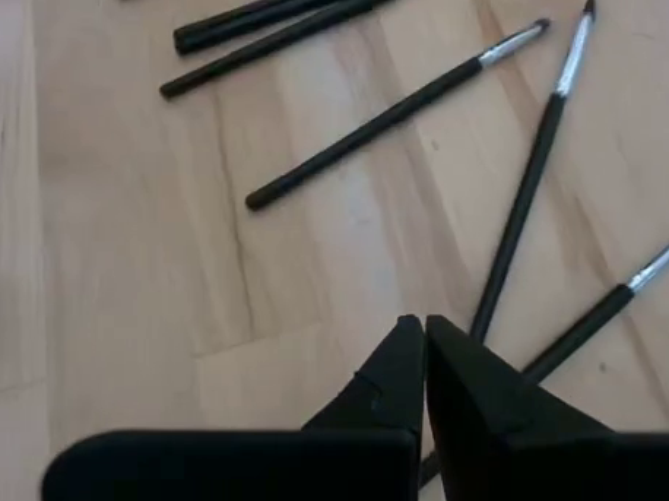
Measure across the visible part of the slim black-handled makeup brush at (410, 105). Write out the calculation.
Real size ~ 14.2 cm
Opposite edges: (249, 206), (548, 20)
Apparent size = sqrt((548 - 249)**2 + (206 - 20)**2) = 352 px
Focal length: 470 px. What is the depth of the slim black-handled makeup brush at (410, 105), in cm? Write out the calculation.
Distance from the camera = focal length * real size / apparent size = 470 * 14.2 / 352 = 19.0 cm
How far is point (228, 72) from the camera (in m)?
0.191
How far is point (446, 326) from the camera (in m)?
0.097
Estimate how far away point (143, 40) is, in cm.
19.8
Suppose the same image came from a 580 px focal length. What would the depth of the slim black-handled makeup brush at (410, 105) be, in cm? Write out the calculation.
Distance from the camera = focal length * real size / apparent size = 580 * 14.2 / 352 = 23.4 cm
